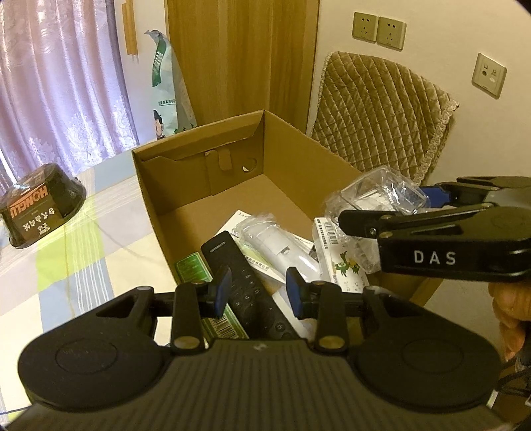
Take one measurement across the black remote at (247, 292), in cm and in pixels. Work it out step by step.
Actual size: about 3.9 cm
Opposite edges: (229, 305), (262, 283)
Size in pixels = sqrt((262 - 229)^2 + (305 - 283)^2) = 40 px
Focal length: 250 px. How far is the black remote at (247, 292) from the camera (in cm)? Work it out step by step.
Distance from the camera = focal length * actual size / size in pixels = 250 * 3.9 / 40 = 24.4 cm
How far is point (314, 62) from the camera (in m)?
0.727
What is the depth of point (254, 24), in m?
0.515
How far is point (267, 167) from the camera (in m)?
0.427
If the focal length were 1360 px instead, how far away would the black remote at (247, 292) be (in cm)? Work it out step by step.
Distance from the camera = focal length * actual size / size in pixels = 1360 * 3.9 / 40 = 132.6 cm
